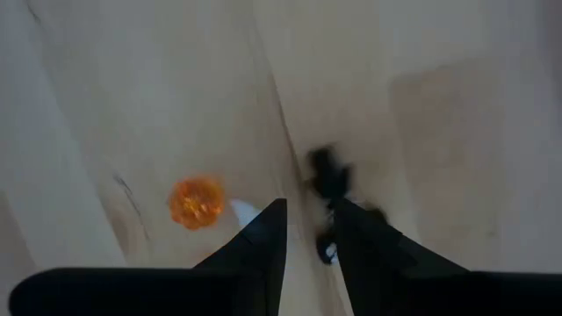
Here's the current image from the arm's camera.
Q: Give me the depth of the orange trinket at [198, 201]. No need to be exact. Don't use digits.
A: twelve centimetres
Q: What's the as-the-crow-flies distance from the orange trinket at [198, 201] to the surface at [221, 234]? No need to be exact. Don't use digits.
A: two centimetres
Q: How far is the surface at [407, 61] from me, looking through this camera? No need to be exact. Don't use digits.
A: twelve centimetres
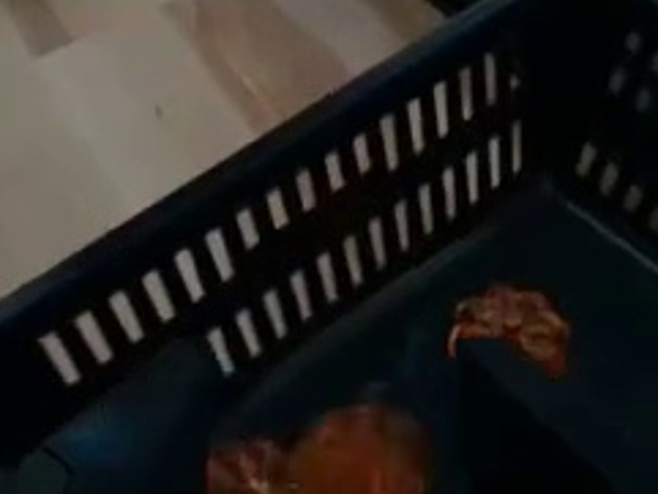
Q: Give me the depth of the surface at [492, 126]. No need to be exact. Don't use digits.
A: nineteen centimetres
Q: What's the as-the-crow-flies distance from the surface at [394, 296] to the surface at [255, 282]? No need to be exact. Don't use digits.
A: four centimetres
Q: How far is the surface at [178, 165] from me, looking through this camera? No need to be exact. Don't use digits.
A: twenty-three centimetres
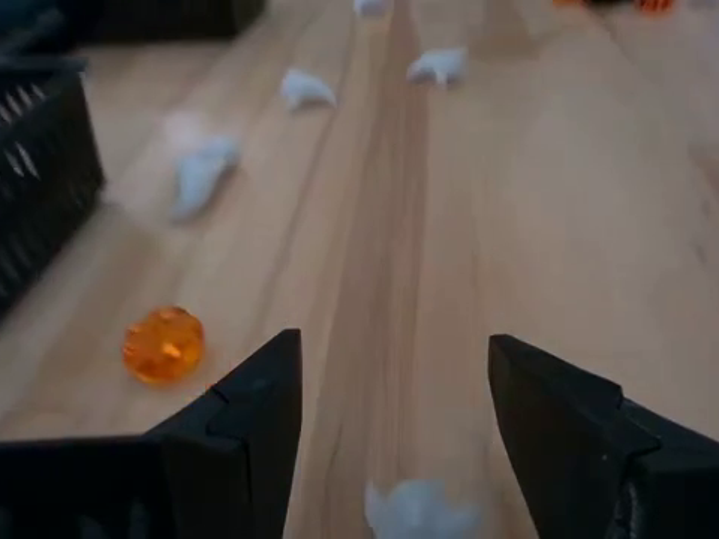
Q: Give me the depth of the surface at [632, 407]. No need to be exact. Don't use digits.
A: seven centimetres
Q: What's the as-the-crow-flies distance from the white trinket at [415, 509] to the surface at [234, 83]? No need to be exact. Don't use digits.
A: twenty-seven centimetres
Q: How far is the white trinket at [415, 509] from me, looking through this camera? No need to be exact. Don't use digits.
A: eleven centimetres
